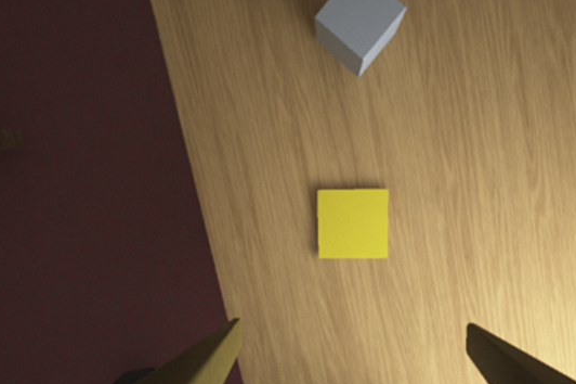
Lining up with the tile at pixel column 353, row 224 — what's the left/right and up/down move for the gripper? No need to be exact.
right by 1 cm / up by 2 cm

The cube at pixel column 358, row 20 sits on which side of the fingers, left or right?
right

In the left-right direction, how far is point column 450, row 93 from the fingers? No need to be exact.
right by 12 cm

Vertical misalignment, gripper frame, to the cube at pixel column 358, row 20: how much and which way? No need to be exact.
up by 21 cm

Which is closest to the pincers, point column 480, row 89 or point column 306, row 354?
point column 306, row 354

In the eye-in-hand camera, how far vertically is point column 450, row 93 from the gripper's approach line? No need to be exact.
up by 16 cm

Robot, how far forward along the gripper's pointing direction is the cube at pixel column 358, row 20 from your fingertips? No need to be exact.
approx. 16 cm

